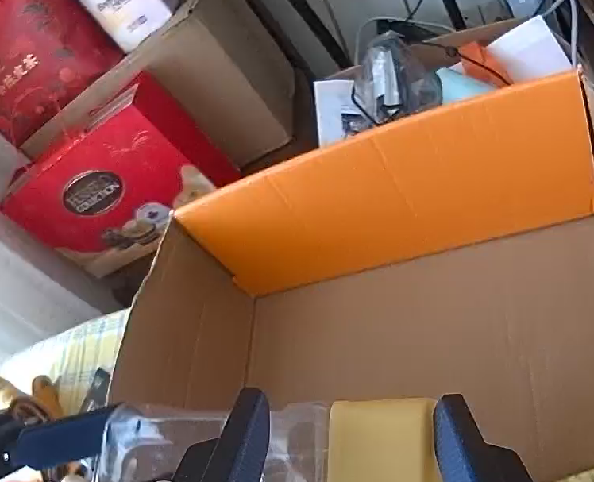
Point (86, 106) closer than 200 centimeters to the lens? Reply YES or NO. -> YES
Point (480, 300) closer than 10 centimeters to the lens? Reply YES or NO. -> NO
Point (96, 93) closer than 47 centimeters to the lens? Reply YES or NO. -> NO
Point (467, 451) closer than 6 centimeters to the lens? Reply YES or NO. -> NO
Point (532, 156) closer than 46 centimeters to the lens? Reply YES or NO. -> YES
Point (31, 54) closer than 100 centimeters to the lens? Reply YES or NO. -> YES
